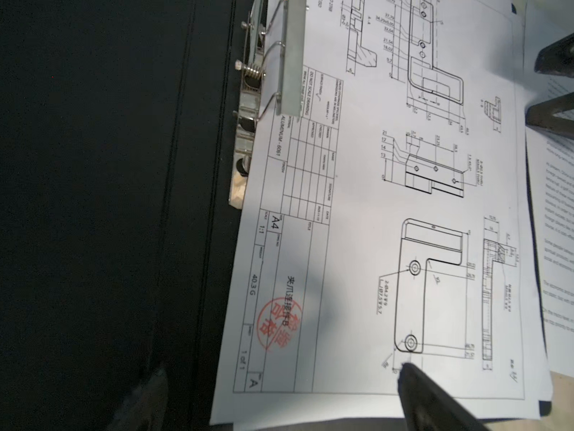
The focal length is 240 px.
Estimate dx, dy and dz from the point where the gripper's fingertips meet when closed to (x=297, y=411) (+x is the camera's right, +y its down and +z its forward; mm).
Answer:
(8, 29, 18)

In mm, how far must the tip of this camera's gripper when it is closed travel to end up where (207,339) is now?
35

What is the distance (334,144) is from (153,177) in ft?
0.318

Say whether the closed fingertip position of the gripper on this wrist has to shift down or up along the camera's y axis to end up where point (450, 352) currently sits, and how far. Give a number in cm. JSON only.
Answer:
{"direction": "down", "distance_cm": 2.0}

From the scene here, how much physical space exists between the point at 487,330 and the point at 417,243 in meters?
0.074

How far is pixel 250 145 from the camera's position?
12.5 centimetres

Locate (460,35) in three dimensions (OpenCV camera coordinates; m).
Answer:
(0.134, -0.129, 0.199)

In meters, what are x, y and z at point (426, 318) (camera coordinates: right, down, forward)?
(0.083, 0.057, 0.141)

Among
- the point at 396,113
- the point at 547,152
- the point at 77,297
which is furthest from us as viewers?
the point at 547,152

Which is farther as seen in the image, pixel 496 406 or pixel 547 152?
pixel 547 152

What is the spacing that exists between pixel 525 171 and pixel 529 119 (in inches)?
1.57

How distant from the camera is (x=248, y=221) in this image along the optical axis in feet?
0.386

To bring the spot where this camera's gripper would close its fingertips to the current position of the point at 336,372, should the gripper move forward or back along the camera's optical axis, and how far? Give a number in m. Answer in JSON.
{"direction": "forward", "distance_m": 0.027}

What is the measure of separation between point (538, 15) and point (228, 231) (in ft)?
1.116

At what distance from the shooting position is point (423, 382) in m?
0.075

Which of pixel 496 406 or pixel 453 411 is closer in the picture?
pixel 453 411

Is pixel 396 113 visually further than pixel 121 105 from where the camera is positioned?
Yes

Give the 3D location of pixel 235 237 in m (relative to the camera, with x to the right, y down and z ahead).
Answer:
(-0.025, 0.010, 0.115)

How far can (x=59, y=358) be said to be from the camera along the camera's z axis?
8.4 cm

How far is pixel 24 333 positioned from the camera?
0.269 ft

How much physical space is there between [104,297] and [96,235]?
24 mm

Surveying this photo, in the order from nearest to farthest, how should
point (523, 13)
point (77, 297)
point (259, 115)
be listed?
point (77, 297), point (259, 115), point (523, 13)

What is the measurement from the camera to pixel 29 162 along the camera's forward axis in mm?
93

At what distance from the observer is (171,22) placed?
0.123m

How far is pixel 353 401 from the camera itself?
118 mm

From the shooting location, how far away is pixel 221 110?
0.405 feet

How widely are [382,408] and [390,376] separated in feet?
0.050
